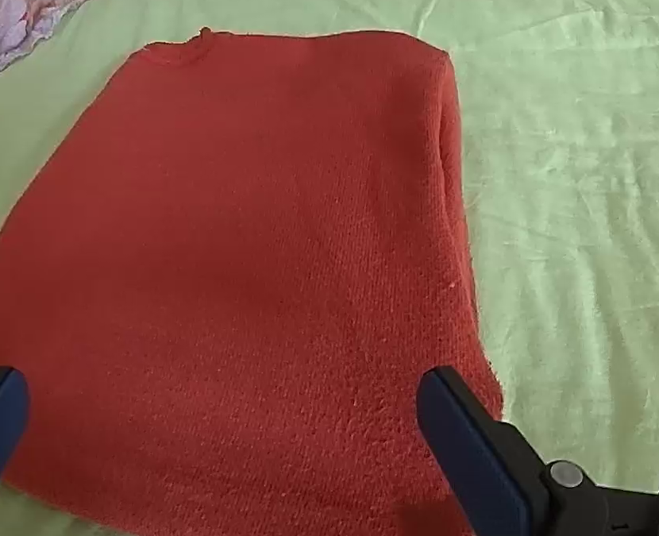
Q: How far does point <298, 32> lie from the point of view of this shot (millimeters)?
A: I'd say 359mm.
Q: In this picture, how far from the camera is point <379, 285> (millimeters)?
A: Around 177mm.
Q: In this image, which is closer: point <1, 219> or point <334, 253>?
A: Should be point <334, 253>.
Q: Looking at this photo, would you say point <619, 325> is nearer to the camera than point <145, 95>?
A: Yes
Q: distance point <298, 32> and point <619, 325>
In millimeters, please.
A: About 309mm.
Q: What's the range from the camera to point <235, 311> (millimeters)?
A: The camera is 180mm from point <235, 311>.
